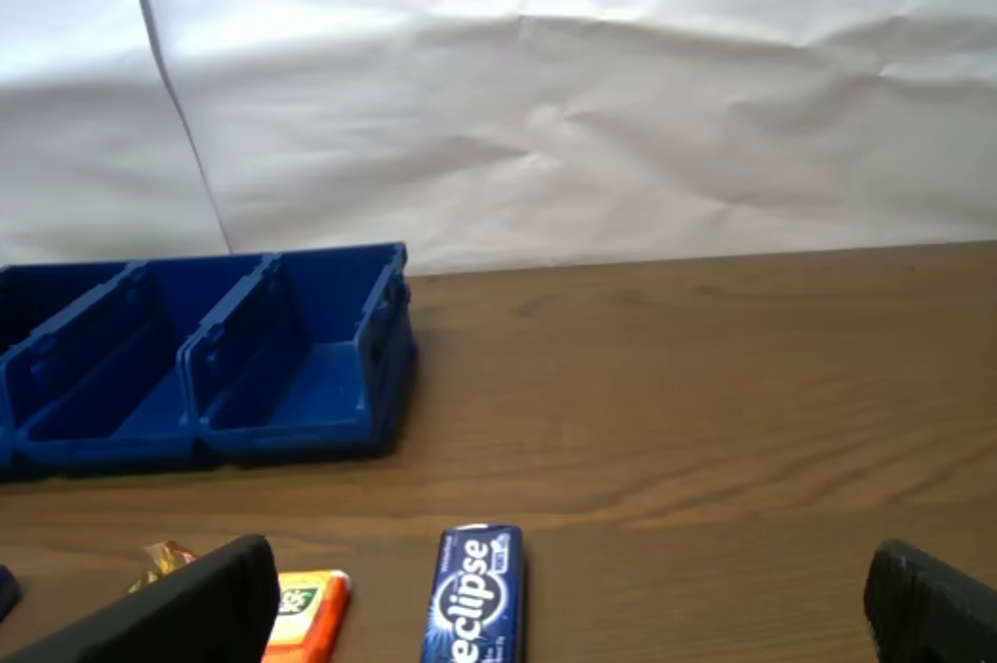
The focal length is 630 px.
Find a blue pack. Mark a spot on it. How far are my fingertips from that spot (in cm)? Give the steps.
Where the fingertips would meet: at (577, 540), depth ≈ 9.9 cm
Blue pack: at (475, 612), depth ≈ 25.7 cm
Ahead = object depth - fingertip depth = 25.7 - 9.9 = 15.8 cm
Right of the fingertips ≈ -4.2 cm
Down from the fingertips ≈ 7.8 cm
Total distance = √(ahead² + right² + down²) = √(15.8² + (-4.2)² + 7.8²) = 18.1 cm
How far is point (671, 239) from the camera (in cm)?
61.8
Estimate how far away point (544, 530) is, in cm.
32.7
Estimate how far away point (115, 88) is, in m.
0.521
